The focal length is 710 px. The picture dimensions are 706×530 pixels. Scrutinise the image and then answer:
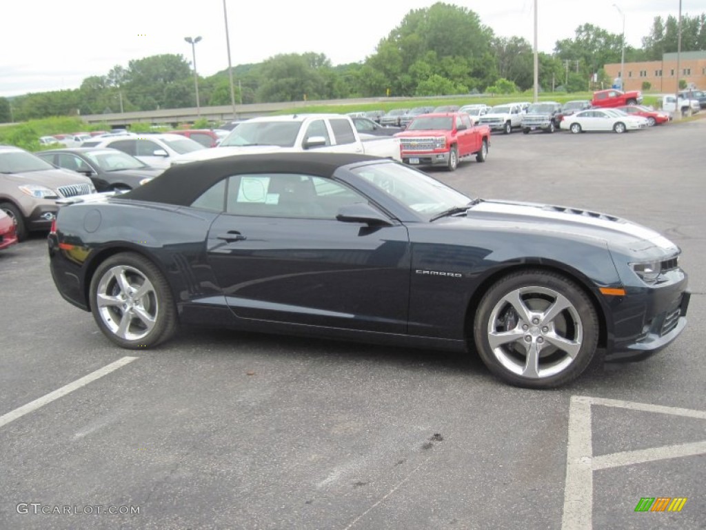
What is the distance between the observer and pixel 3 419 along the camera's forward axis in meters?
4.38

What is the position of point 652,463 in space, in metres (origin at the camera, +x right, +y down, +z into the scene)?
(1.48, 0.98, 3.53)

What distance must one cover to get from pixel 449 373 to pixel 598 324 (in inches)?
41.3

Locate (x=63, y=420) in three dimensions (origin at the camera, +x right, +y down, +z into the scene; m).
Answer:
(-1.76, 0.94, 4.33)

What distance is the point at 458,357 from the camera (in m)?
5.25

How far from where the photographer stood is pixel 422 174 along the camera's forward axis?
6.08 meters

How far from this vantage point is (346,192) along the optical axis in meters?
5.09

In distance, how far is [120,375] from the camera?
16.7 ft

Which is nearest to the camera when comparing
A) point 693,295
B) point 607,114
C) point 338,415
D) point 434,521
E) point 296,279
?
point 434,521

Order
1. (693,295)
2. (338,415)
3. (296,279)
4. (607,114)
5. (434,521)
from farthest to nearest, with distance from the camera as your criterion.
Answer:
(607,114)
(693,295)
(296,279)
(338,415)
(434,521)

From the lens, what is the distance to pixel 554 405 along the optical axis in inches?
170

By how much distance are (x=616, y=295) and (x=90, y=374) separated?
3.64 metres

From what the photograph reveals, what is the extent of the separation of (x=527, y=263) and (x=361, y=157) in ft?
5.82

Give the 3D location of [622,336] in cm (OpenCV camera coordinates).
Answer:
(166, 44, 439)

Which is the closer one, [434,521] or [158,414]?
[434,521]

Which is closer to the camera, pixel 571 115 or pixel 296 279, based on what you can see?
pixel 296 279

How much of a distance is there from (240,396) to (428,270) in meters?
1.47

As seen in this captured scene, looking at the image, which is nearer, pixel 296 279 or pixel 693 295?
pixel 296 279

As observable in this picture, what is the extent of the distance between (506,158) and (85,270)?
2240 centimetres

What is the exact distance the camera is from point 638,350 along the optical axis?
14.4ft

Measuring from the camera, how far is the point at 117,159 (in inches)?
589

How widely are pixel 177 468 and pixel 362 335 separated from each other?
1.72 meters

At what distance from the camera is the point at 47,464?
3.76 m
